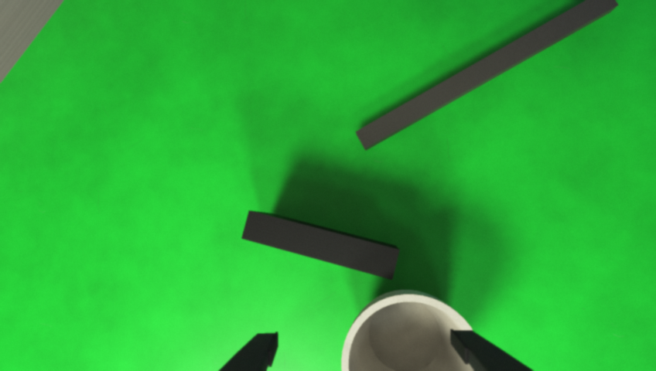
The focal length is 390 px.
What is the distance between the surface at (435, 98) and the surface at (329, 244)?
roughly 14 centimetres
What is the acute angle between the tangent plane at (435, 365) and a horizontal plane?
roughly 72°
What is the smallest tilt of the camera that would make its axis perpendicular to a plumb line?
roughly 81°
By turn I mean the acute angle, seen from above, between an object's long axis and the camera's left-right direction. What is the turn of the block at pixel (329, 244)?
roughly 14°
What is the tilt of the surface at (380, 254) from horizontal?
roughly 0°
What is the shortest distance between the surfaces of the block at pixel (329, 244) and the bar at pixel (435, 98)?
roughly 7 centimetres
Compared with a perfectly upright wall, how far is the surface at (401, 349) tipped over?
roughly 90°
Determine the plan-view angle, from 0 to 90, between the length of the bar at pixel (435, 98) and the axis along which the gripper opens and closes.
roughly 28°
